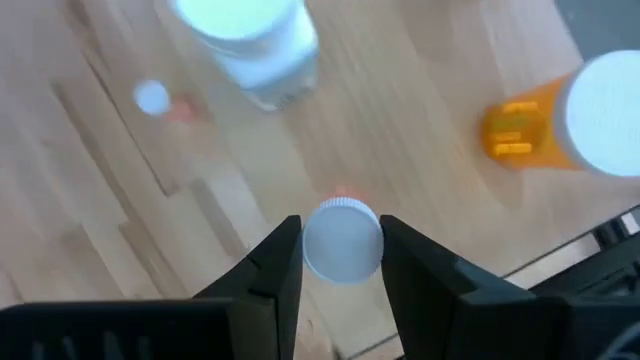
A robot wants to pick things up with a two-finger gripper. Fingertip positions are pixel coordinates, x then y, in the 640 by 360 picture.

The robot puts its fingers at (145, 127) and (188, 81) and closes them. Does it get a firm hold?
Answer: Yes

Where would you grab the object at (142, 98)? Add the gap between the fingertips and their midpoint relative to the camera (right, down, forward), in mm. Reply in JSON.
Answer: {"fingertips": [[158, 129], [179, 83]], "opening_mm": 46, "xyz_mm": [-135, -66, 295]}

